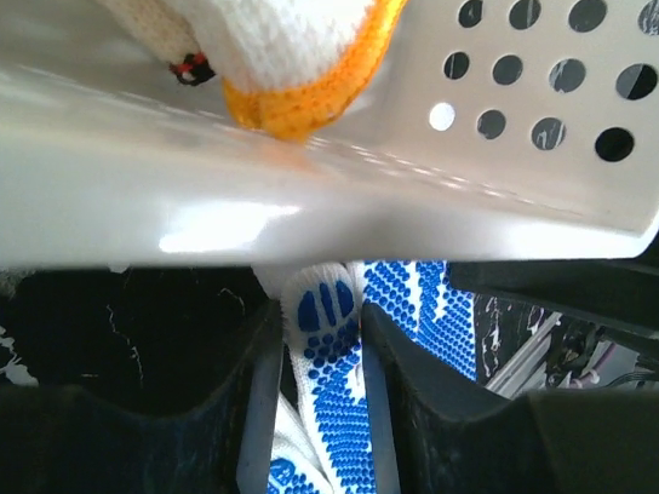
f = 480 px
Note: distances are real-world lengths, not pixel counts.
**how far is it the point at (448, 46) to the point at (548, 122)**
roughly 4 centimetres

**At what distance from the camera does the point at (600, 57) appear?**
roughly 12 centimetres

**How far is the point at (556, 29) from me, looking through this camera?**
roughly 12 centimetres

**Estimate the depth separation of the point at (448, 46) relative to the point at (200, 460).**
roughly 9 centimetres

